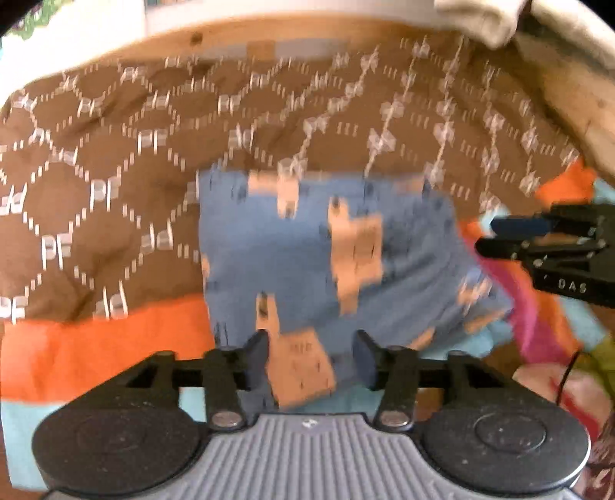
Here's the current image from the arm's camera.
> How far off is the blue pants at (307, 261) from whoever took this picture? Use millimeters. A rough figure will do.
Roughly 193 millimetres from the viewpoint.
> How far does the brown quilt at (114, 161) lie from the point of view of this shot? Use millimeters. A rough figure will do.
Approximately 209 millimetres.
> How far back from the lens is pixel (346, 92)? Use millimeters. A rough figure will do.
370 millimetres or so.
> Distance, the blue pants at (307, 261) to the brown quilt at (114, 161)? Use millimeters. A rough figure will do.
approx 206 millimetres
